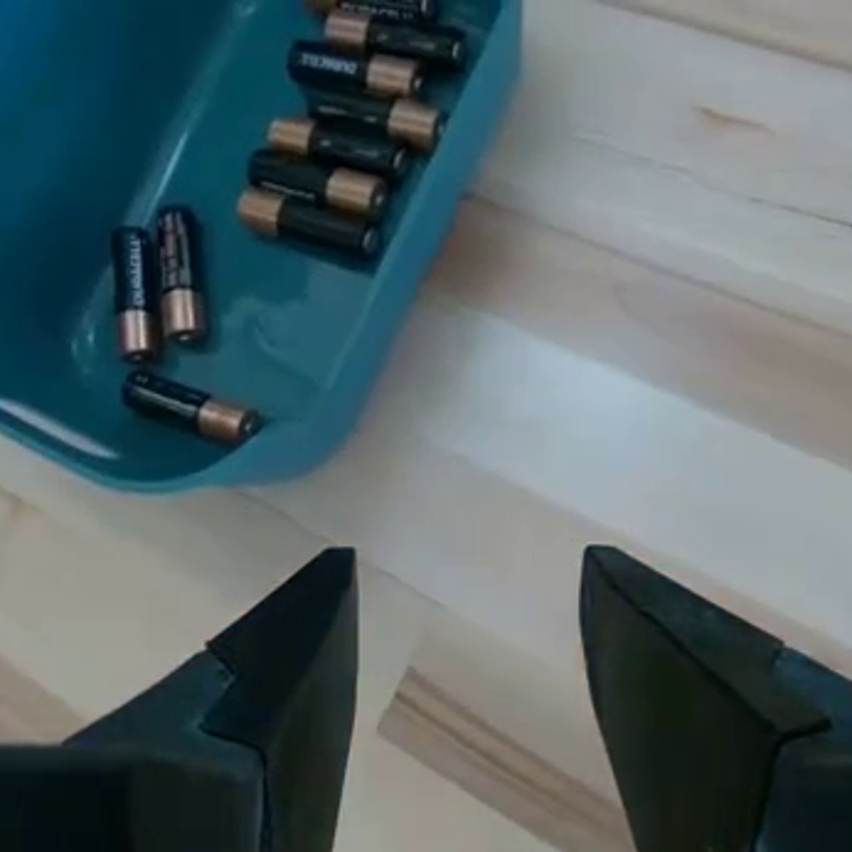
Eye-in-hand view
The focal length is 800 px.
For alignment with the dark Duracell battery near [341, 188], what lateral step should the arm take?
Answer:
26 mm left
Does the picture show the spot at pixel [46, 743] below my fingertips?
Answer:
yes
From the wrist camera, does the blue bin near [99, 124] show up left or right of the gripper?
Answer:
left
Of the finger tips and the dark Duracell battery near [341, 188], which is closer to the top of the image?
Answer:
the dark Duracell battery near [341, 188]
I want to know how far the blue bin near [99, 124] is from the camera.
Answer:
273 mm
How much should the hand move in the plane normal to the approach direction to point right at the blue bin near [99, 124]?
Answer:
110 mm left and 66 mm up
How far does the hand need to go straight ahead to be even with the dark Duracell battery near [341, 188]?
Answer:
178 mm
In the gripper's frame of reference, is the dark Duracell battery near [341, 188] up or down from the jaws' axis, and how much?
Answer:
45 mm up
